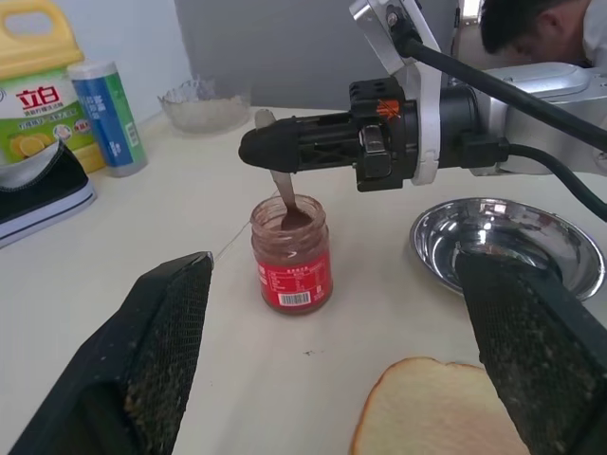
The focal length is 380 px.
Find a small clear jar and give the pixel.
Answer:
(291,254)

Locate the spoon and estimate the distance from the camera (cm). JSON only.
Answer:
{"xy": [284, 194], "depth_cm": 26.1}

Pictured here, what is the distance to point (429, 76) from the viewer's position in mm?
182

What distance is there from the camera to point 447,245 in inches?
12.88

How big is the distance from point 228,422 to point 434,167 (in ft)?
0.629

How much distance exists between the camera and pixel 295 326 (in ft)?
0.926

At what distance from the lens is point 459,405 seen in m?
0.209

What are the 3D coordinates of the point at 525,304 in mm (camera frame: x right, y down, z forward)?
(42, 14, 70)

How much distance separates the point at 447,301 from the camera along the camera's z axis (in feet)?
0.934

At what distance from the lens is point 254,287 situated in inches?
12.59

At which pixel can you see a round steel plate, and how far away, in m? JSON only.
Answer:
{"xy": [507, 246], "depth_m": 0.318}

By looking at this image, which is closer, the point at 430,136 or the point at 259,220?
the point at 430,136

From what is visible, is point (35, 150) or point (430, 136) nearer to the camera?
point (430, 136)

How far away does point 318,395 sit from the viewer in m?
0.234

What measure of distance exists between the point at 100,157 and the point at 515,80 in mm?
545

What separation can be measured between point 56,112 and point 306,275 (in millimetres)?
445

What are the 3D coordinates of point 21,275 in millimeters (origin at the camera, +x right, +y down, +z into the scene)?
(-278, 45, 366)

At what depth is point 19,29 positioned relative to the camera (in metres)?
0.483

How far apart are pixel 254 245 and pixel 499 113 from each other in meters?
0.168

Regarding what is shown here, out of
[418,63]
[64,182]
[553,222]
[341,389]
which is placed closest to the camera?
[418,63]
